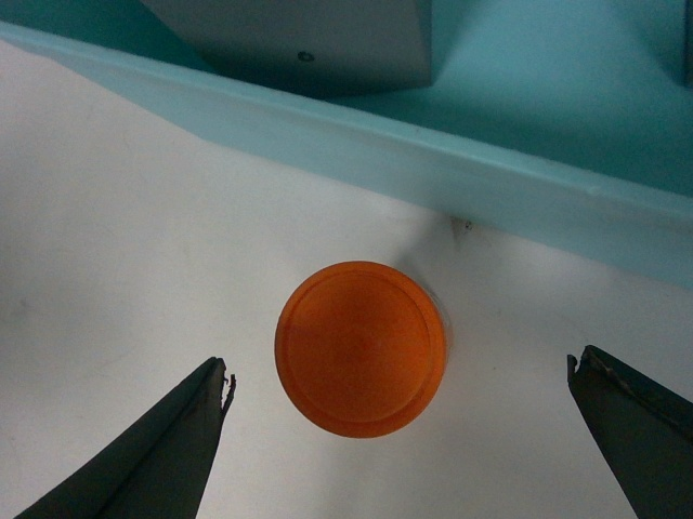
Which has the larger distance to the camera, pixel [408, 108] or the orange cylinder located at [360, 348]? pixel [408, 108]
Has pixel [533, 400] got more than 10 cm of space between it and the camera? Yep
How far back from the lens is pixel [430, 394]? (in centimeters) 10.7
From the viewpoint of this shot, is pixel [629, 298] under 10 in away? Yep
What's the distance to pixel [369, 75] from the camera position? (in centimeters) 18.5
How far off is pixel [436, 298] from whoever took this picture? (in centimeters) 18.6
